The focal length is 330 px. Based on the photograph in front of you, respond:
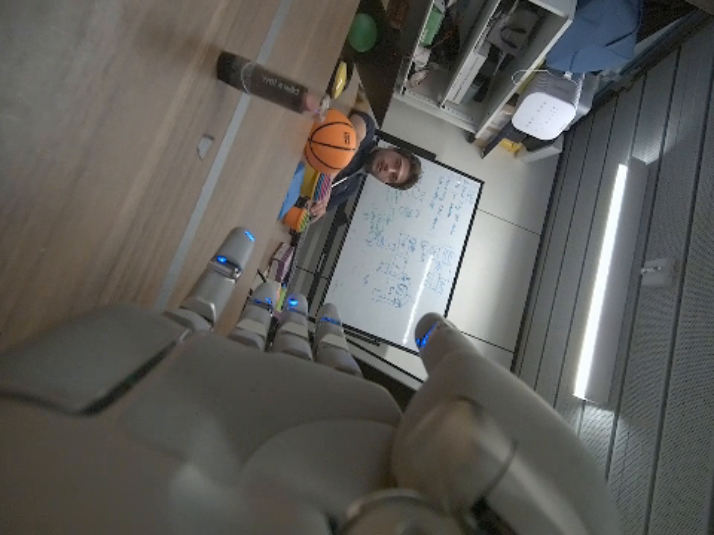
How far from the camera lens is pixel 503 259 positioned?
7.396ft

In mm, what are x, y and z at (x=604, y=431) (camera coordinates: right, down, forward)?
(1089, 669, 1413)

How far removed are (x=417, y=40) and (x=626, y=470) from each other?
2.127 metres

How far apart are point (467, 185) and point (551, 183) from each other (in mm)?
741

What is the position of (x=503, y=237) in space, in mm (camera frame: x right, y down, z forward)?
(1020, -193, 2276)

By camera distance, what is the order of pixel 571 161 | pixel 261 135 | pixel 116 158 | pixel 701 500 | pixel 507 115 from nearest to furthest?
pixel 116 158, pixel 261 135, pixel 701 500, pixel 507 115, pixel 571 161

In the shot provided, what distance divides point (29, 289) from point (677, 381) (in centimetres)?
175.1

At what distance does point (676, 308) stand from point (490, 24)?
1.499 meters

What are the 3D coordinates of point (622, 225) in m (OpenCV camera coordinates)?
(1.294, -0.189, 1.587)

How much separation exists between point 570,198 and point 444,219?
2.849ft

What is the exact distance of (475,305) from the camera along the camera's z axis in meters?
2.194

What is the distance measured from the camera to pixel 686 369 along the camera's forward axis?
3.901ft

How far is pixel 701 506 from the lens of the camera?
39.74 inches

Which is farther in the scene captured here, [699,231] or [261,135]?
[699,231]

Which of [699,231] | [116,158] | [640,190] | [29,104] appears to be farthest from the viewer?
[640,190]

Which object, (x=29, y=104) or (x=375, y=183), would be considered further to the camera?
(x=375, y=183)

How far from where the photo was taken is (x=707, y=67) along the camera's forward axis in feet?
4.930

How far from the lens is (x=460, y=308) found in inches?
85.90

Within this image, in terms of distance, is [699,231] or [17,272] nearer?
[17,272]

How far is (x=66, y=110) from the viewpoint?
5.23 inches

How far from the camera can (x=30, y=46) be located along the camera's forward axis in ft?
0.374

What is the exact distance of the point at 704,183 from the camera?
1.346m

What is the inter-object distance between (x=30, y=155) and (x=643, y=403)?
181.2 centimetres
